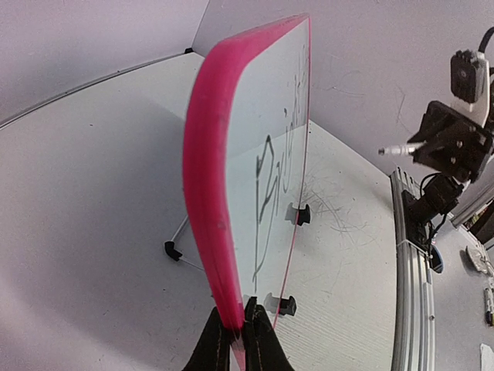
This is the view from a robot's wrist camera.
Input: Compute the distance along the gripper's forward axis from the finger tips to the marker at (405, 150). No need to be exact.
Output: That'd be 0.16 meters.
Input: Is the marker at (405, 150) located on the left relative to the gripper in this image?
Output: no
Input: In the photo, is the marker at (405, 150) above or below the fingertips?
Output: In the photo, the marker at (405, 150) is above the fingertips.
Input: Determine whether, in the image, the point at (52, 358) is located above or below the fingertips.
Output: The point at (52, 358) appears below the fingertips in the image.
